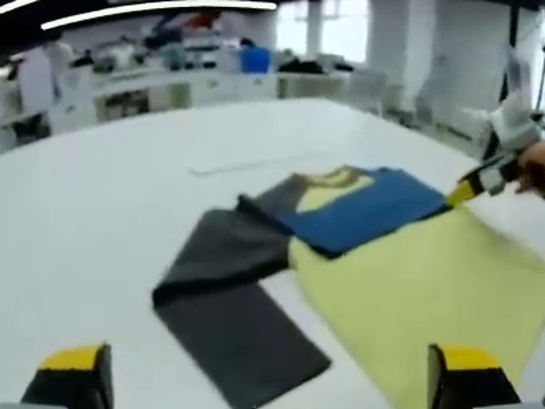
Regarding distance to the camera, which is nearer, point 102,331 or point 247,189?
point 102,331

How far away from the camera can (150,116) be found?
971 mm

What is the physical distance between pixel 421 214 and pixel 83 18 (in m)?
6.769

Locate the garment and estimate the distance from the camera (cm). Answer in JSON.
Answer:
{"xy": [366, 259], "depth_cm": 32.5}

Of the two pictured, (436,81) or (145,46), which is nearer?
(436,81)

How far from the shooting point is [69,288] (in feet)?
0.865

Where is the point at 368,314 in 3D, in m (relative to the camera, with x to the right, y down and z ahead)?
(0.092, 0.103, 0.254)

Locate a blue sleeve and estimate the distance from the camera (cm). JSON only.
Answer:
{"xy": [366, 204], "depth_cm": 43.1}

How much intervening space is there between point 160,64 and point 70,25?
239.5 cm

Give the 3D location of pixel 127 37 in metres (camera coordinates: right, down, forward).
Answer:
(-2.964, -3.522, 4.821)

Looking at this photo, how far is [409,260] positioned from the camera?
0.322m

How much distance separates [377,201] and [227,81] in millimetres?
2121

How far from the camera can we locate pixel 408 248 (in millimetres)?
343

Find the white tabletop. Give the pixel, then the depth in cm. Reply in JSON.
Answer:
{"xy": [22, 245], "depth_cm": 32.0}

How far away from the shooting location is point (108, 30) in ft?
15.258

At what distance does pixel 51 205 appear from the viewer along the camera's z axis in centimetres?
42.2

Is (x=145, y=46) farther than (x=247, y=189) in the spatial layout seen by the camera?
Yes

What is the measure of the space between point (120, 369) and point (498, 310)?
0.390m

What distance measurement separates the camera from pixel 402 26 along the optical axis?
339.1cm

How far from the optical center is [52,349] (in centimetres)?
19.3
